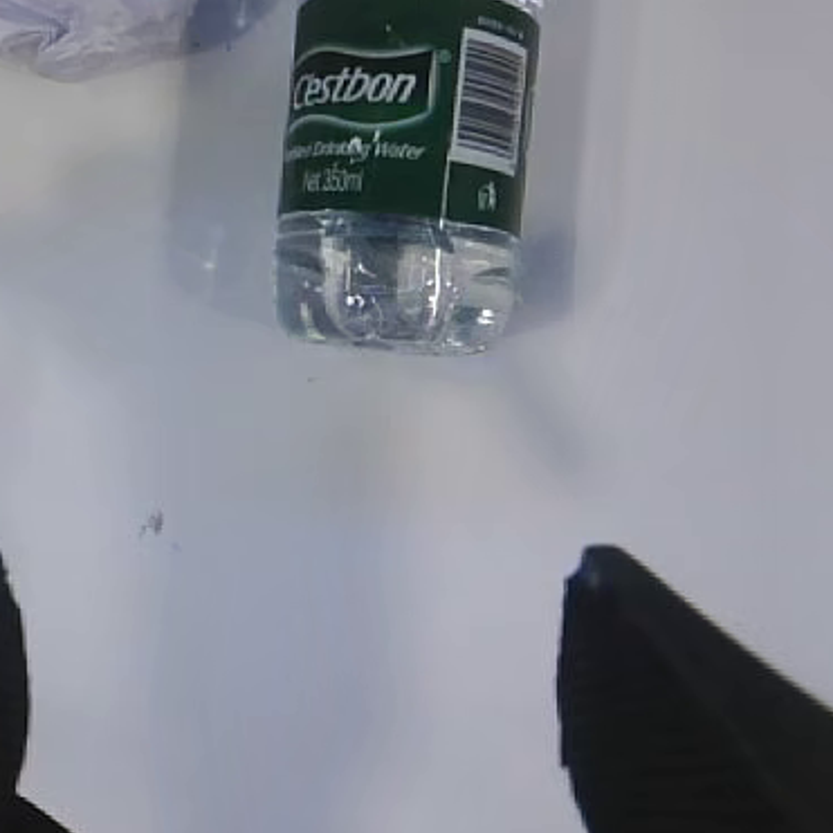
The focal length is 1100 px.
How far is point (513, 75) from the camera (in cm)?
26.4
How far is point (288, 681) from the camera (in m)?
0.312
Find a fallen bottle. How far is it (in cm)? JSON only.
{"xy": [407, 99], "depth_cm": 25.5}
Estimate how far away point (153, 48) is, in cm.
30.3
